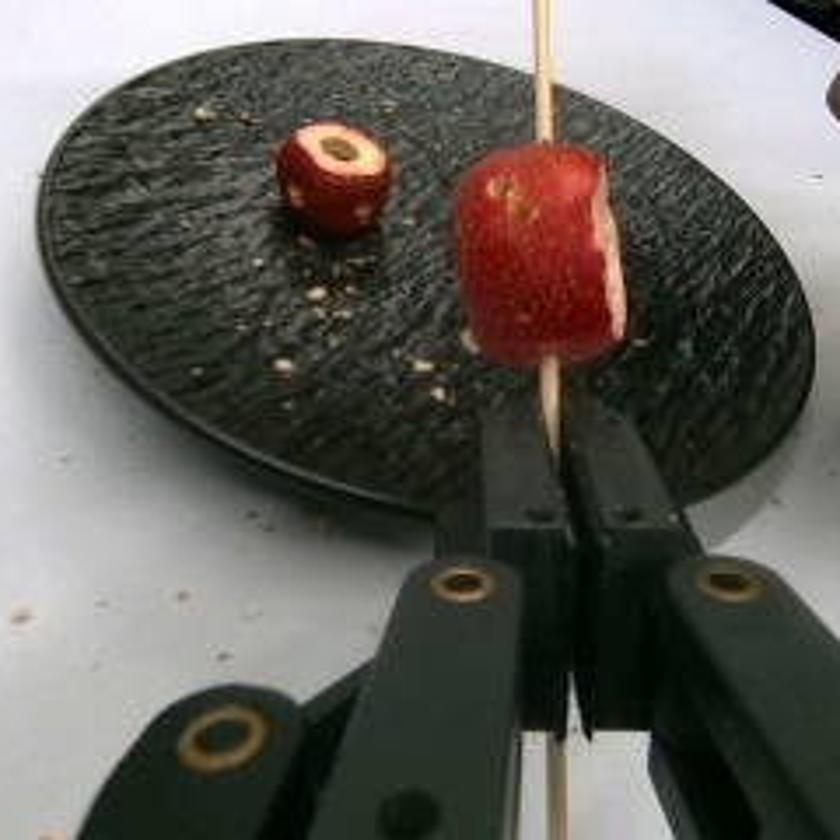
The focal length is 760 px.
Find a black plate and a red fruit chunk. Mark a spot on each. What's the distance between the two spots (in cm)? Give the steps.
Black plate: at (187, 271), depth ≈ 18.4 cm
Red fruit chunk: at (540, 288), depth ≈ 8.4 cm
Difference across the image ≈ 8.0 cm
Depth difference = 18.4 − 8.4 = 10.0 cm
Straight-line distance = √(difference across the image² + depth difference²) = √(8.0² + 10.0²) = 12.8 cm
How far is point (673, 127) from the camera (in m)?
0.341
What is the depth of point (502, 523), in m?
0.078
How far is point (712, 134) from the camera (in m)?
0.345
